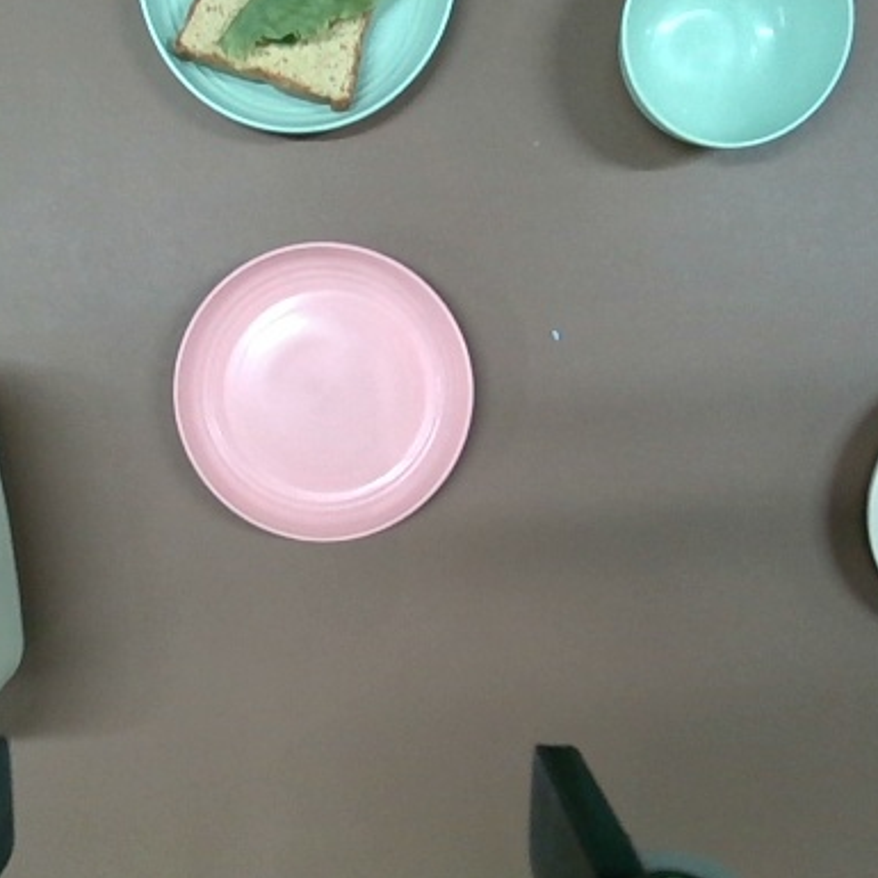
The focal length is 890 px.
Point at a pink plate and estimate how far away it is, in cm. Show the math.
Position in the image: (324, 379)
Opposite edges: (217, 286), (427, 495)
Apparent size = sqrt((427 - 217)^2 + (495 - 286)^2) = 296 px
Physical size ≈ 20.0 cm
Distance = focal length * physical size / apparent size = 890 * 20.0 / 296 = 60.1 cm
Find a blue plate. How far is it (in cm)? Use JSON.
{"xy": [409, 21], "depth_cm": 55.7}
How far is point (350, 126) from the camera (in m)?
0.58
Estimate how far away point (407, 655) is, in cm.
63.9
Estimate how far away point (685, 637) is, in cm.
63.1
